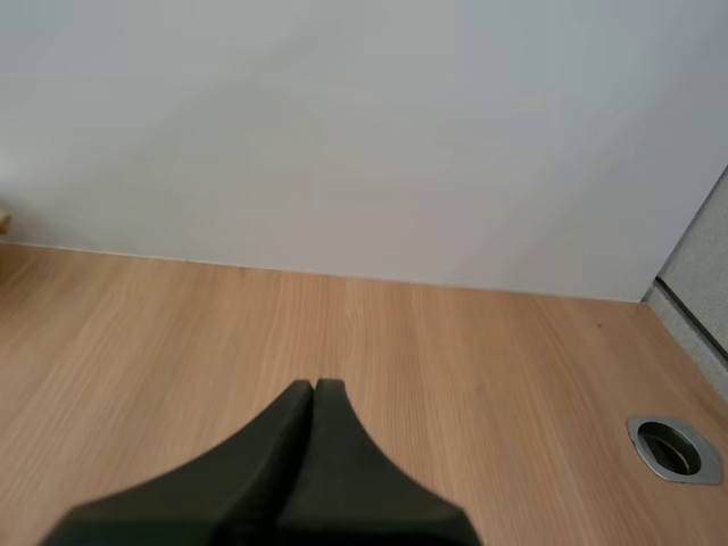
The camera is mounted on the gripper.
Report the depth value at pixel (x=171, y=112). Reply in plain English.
It's about 44.2 centimetres away.
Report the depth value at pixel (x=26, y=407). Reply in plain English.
It's about 37.1 centimetres away.
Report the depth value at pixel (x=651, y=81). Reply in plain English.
It's about 43.4 centimetres away.
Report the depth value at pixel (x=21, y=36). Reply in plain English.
It's about 39.9 centimetres away.
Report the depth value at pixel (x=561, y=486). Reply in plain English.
It's about 37.6 centimetres away.
